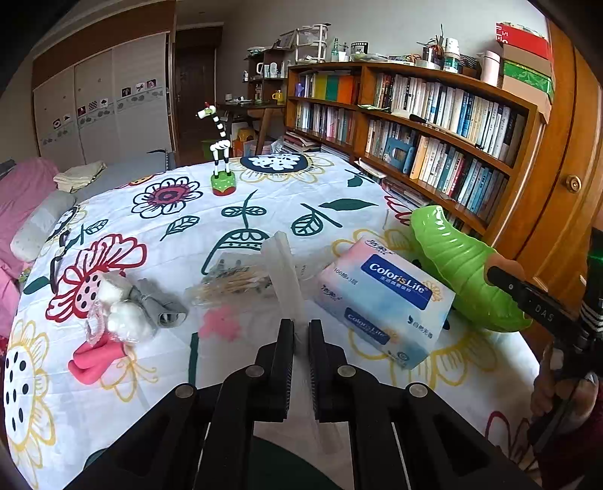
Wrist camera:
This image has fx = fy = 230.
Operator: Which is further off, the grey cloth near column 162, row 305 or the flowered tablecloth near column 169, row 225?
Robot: The flowered tablecloth is the more distant one.
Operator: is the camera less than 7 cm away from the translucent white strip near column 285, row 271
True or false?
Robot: False
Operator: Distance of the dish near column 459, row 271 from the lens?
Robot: Approximately 29.3 cm.
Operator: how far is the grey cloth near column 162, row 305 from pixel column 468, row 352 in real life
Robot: Around 33.1 cm.
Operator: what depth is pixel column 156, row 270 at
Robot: I'd estimate 24.9 cm.
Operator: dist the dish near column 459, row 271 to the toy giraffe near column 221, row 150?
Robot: Close to 42.6 cm.
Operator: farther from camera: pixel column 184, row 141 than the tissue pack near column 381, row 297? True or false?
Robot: True
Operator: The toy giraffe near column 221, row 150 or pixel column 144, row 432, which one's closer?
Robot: Pixel column 144, row 432 is nearer the lens.
